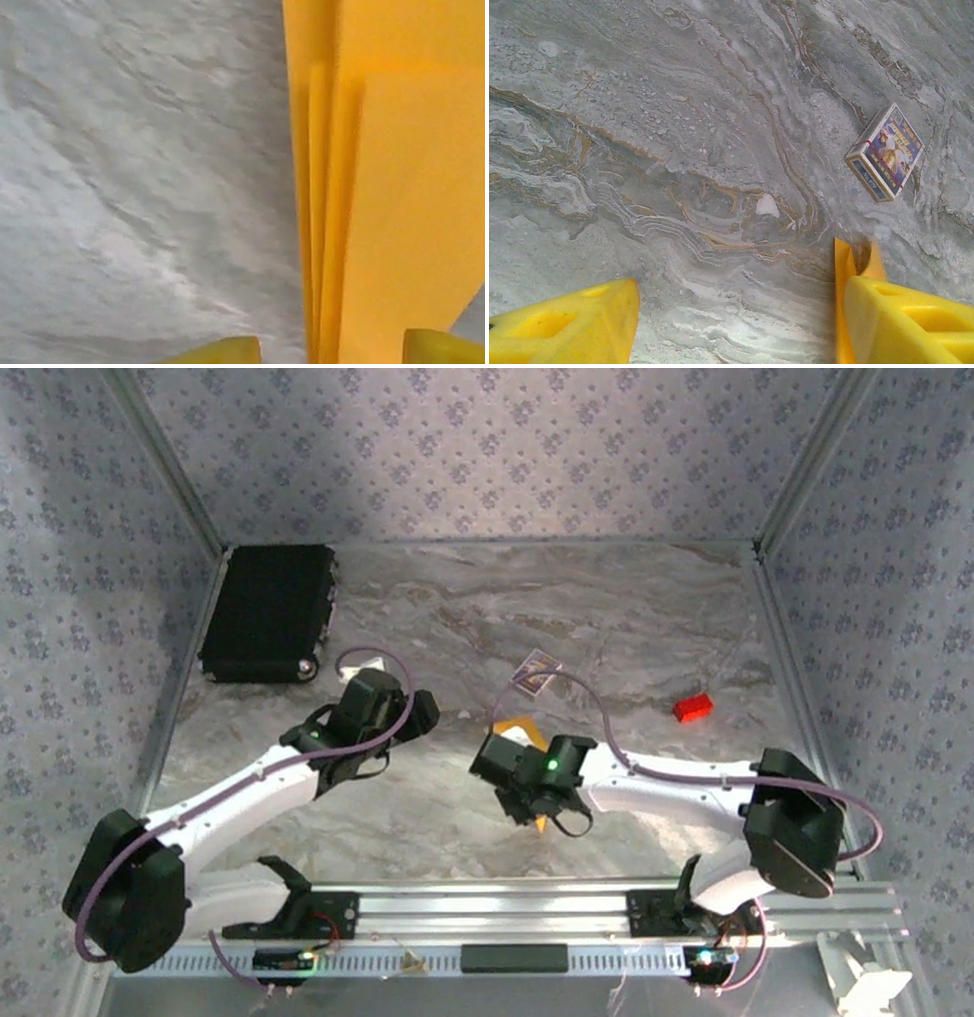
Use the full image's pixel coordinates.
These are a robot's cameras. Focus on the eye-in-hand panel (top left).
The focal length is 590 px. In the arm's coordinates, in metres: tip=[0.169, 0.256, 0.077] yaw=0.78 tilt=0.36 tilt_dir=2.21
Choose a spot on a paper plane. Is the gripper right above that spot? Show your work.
Paper plane: pixel (475, 6)
Spot straight below the gripper: (322, 274)
Error right in the image ≈ 0.041 m
Error up in the image ≈ 0.063 m
Image right, in the arm's axes = (cos(yaw), sin(yaw)) = (cos(0.78), sin(0.78)) = (0.711, 0.703)
Image up, in the arm's axes = (-sin(yaw), cos(yaw)) = (-0.703, 0.711)
Move = error right × image right + error up × image up = 0.041 × (0.711, 0.703) + 0.063 × (-0.703, 0.711) = (-0.015, 0.074) m
Target = tip + move = (0.169, 0.256) + (-0.015, 0.074) = (0.154, 0.330) m
Distance to move = √((-0.015)² + 0.074²) = 0.076 m
Lined up (within 0.02 m)? 0.076 ≥ 0.02, so no
